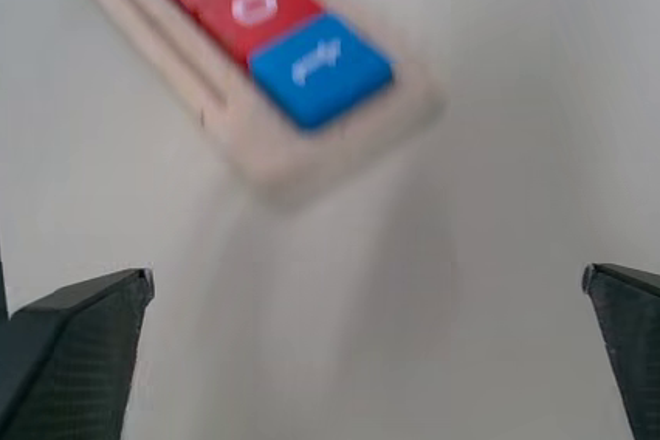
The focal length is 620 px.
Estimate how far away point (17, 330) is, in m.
0.070
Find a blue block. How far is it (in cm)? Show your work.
Position in the image: (318, 70)
Endpoints: (274, 98), (363, 40)
Apparent size = sqrt((363 - 274)**2 + (98 - 40)**2) = 106 px
Actual size ~ 3.4 cm
Depth = focal length * actual size / apparent size = 620 * 3.4 / 106 = 19.9 cm
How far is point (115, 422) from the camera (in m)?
0.085
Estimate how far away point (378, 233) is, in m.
0.163
